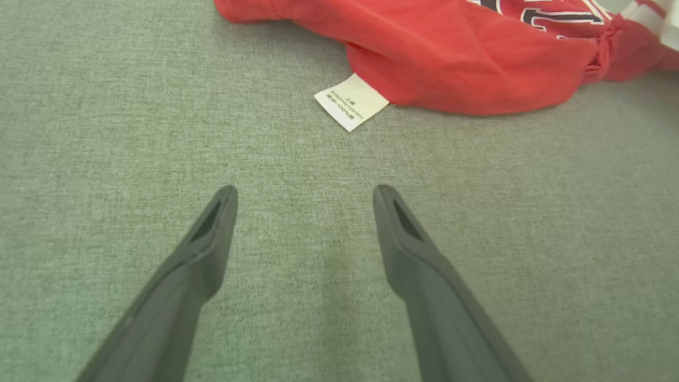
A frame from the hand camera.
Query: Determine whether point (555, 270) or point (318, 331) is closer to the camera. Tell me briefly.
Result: It's point (318, 331).
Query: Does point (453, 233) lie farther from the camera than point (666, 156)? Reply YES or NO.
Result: NO
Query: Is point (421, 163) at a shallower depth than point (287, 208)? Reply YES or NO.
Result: NO
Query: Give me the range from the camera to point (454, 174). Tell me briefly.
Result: It's roughly 17.3 cm from the lens.
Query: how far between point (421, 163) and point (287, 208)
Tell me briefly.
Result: 7.2 cm or so.
